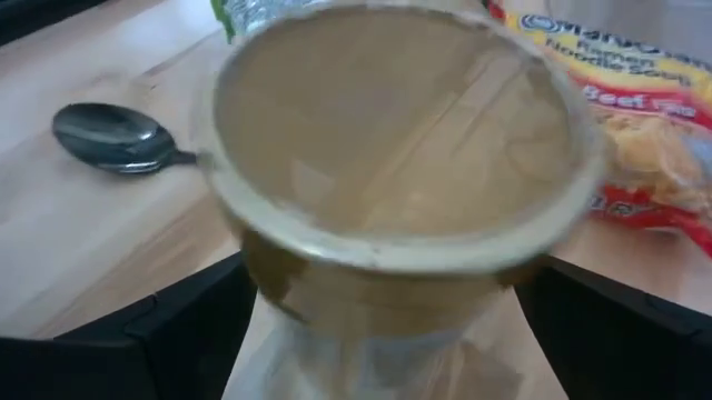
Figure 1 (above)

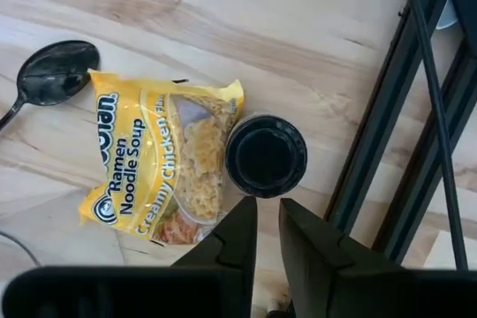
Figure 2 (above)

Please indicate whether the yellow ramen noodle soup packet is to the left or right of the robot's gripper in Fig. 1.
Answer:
right
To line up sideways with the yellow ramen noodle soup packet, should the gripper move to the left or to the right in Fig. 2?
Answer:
left
